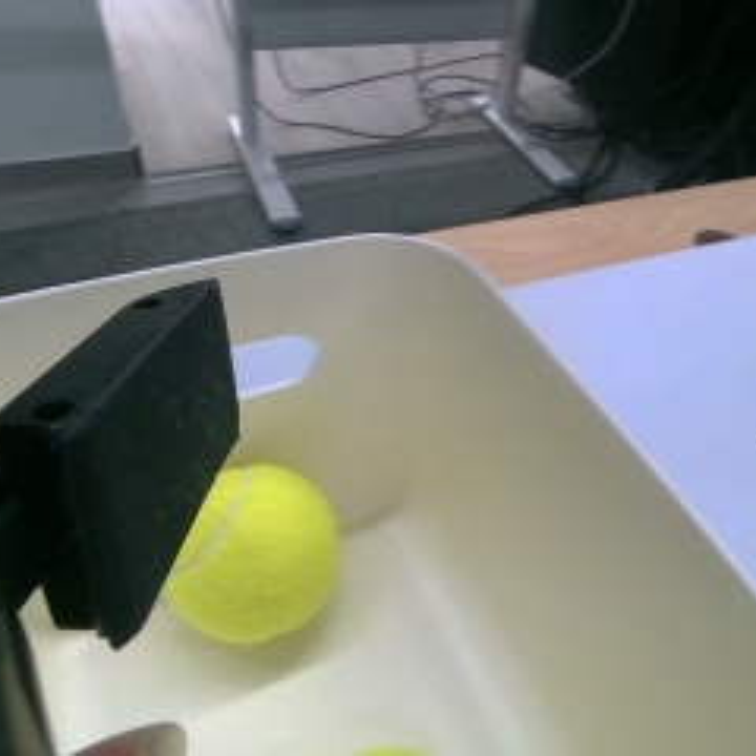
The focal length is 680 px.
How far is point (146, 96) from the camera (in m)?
1.91
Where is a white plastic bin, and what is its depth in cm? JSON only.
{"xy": [546, 622], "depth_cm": 24.4}
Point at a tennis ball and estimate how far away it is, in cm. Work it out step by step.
Position in the image: (250, 581)
Edges: (220, 641), (301, 478)
Span in the image = √((301 − 220)² + (641 − 478)²) = 182 px
True span ≈ 6.6 cm
Distance = focal length × true span / span in the image = 680 × 6.6 / 182 = 24.7 cm
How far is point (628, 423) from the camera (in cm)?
38.0
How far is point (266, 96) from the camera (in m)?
2.02
